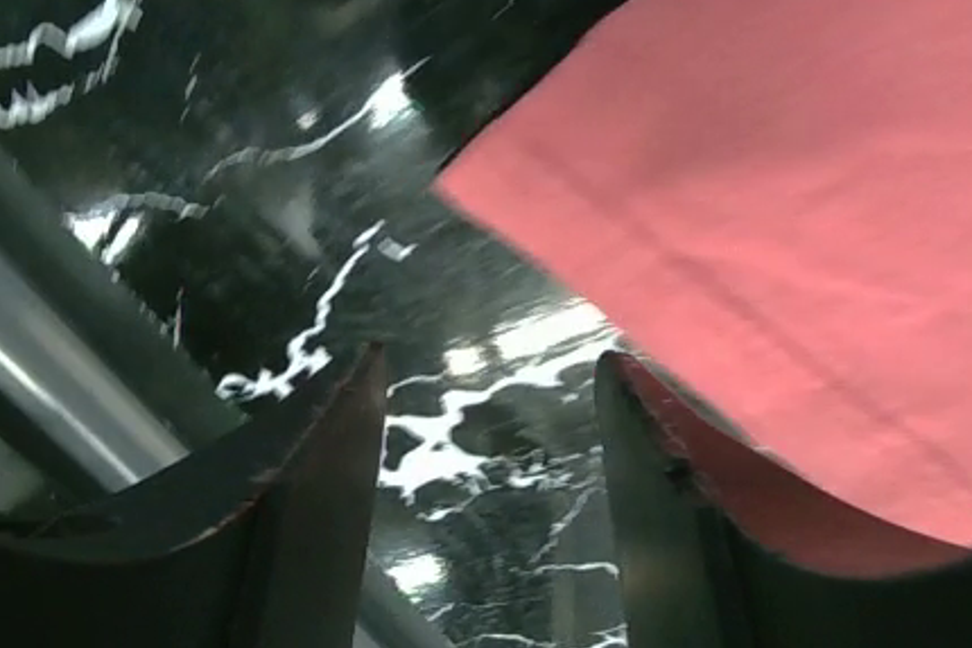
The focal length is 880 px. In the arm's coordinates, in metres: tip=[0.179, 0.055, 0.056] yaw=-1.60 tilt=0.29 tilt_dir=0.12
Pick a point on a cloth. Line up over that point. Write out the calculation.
Cloth: pixel (882, 170)
Going straight down, the gripper lands at: (501, 236)
Offset right in the image: about 0.075 m
Offset up in the image: about 0.019 m
Image right, in the arm's axes = (cos(yaw), sin(yaw)) = (cos(-1.60), sin(-1.60)) = (-0.029, -1.000)
Image up, in the arm's axes = (-sin(yaw), cos(yaw)) = (1.000, -0.029)
Move = offset right * image right + offset up * image up = 0.075 * (-0.029, -1.000) + 0.019 * (1.000, -0.029) = (0.017, -0.076) m
New position = tip + move = (0.179, 0.055) + (0.017, -0.076) = (0.196, -0.021) m
Distance to move = sqrt(0.017^2 + (-0.076)^2) = 0.078 m
Lined up already (within 0.02 m)? 0.078 >= 0.02, so no
